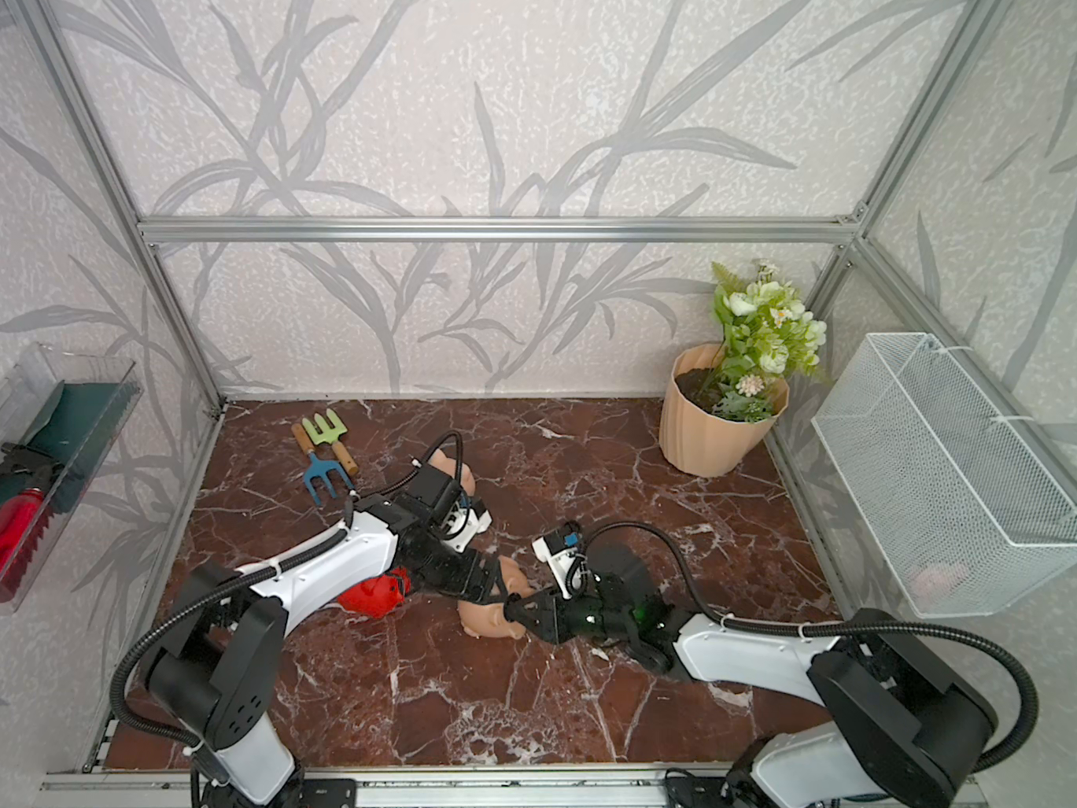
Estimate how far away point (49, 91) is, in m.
0.78
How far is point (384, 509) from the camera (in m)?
0.66
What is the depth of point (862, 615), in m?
0.50
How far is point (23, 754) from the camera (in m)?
0.74
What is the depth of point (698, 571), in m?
0.98
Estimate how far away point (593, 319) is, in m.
1.13
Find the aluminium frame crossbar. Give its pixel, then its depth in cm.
(158, 232), 94.9 cm
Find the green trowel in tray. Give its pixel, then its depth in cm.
(77, 422), 76.9 cm
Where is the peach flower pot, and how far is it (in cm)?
(696, 439), 100.4 cm
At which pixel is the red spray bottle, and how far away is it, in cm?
(5, 545), 59.9 cm
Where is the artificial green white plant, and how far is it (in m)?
(770, 336), 0.889 m
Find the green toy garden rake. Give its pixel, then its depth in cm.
(332, 434), 115.5 cm
